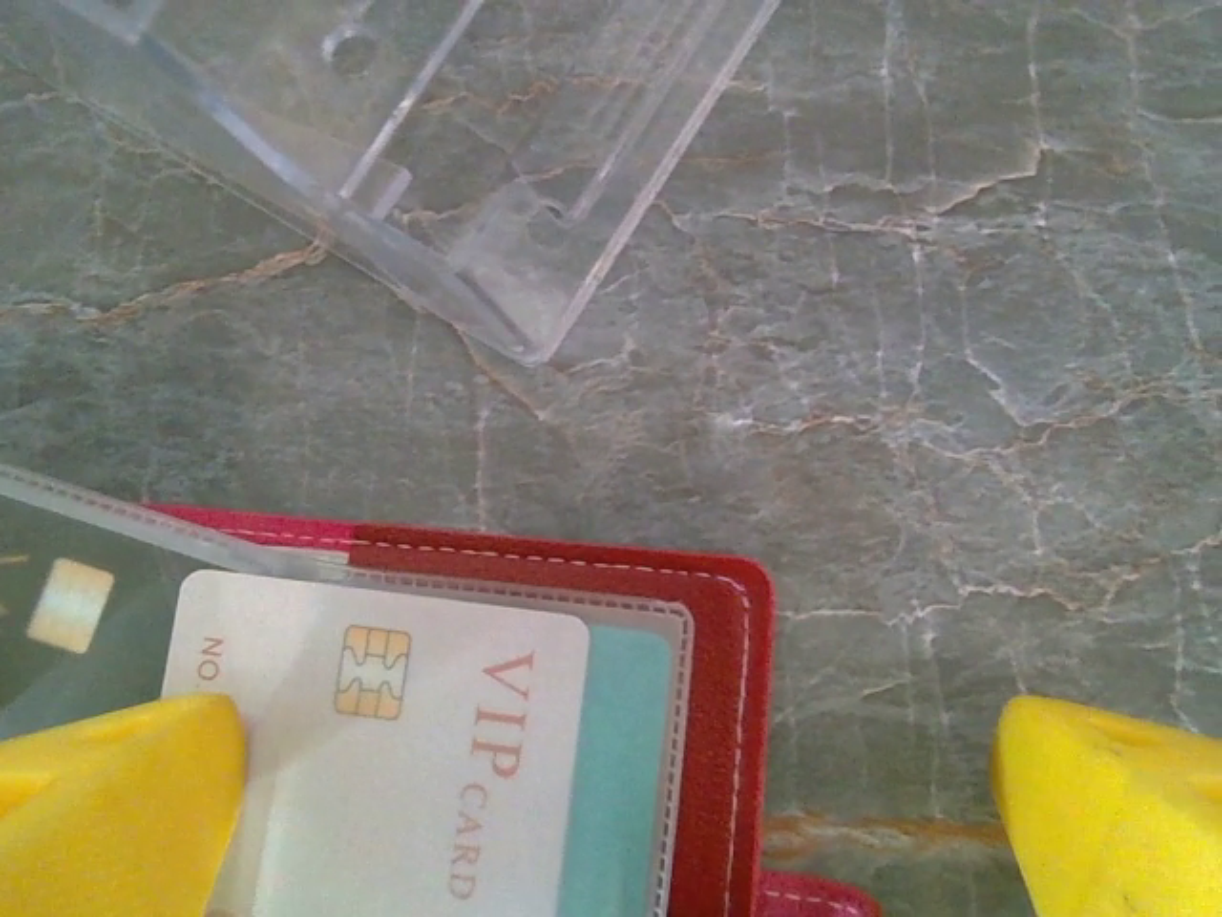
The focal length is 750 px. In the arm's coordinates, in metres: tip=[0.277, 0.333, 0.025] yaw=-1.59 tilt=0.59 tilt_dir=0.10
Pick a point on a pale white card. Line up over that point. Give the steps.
Pale white card: pixel (413, 721)
Spot straight below the gripper: (621, 733)
Error right in the image ~ -0.026 m
Error up in the image ~ 0.002 m
Image right, in the arm's axes = (cos(yaw), sin(yaw)) = (cos(-1.59), sin(-1.59)) = (-0.019, -1.000)
Image up, in the arm's axes = (-sin(yaw), cos(yaw)) = (1.000, -0.019)
Move = error right * image right + error up * image up = -0.026 * (-0.019, -1.000) + 0.002 * (1.000, -0.019) = (0.002, 0.026) m
Goal = tip + move = (0.277, 0.333) + (0.002, 0.026) = (0.279, 0.359) m
Distance to move = sqrt(0.002**2 + 0.026**2) = 0.026 m
Already lined up (within 0.02 m)? 0.026 >= 0.02, so no
